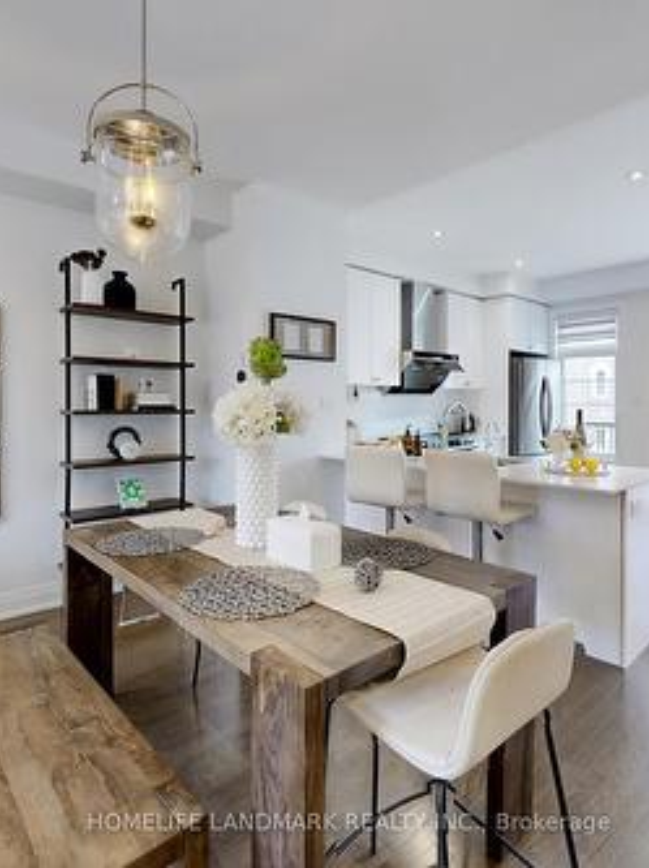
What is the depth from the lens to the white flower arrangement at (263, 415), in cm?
177.1
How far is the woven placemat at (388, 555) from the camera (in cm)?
184.3
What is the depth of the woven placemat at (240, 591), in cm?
144.8
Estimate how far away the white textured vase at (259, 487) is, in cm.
187.4
